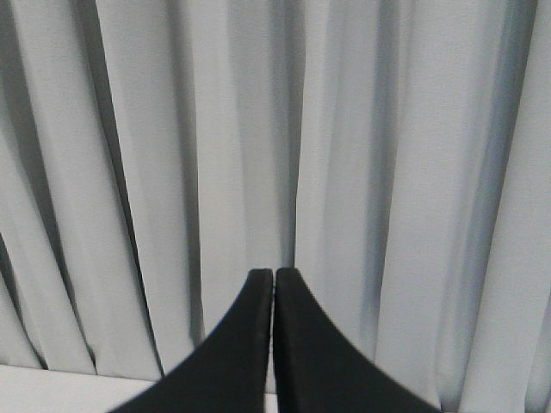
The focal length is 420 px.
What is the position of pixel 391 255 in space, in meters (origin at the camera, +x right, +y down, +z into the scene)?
(0.145, 0.073, 0.520)

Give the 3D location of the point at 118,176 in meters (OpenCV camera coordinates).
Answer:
(-0.204, -0.026, 0.564)

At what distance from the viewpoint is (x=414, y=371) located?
58.8 cm

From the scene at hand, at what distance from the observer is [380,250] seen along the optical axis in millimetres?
553

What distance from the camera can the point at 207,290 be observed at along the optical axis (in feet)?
1.910

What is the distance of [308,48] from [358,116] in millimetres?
94

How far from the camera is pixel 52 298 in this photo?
634 millimetres

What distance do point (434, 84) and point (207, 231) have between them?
31.3 cm

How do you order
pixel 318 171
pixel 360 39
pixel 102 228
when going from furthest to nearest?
pixel 102 228
pixel 318 171
pixel 360 39

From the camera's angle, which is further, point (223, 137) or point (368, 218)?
point (368, 218)

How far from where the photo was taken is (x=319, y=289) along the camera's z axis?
0.555 m

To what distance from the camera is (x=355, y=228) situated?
0.529 meters

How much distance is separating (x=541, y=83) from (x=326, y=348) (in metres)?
0.456

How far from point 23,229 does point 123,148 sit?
21.1 cm

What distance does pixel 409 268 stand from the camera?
517 mm

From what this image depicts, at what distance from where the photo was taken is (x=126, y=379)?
70.3 centimetres

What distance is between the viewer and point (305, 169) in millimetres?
490

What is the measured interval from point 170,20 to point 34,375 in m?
0.611

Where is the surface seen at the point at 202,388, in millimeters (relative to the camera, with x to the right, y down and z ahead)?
(-10, 28, 62)

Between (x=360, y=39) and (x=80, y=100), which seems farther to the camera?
(x=80, y=100)

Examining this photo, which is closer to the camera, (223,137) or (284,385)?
(284,385)

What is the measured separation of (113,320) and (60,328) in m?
0.094

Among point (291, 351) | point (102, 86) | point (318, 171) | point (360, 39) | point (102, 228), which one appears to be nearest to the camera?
point (291, 351)
